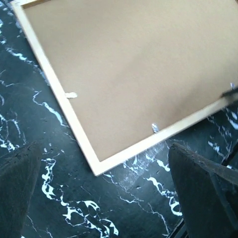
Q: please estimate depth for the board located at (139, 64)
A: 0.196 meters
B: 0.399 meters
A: B
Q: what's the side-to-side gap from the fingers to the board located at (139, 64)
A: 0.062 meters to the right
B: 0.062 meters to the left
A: A
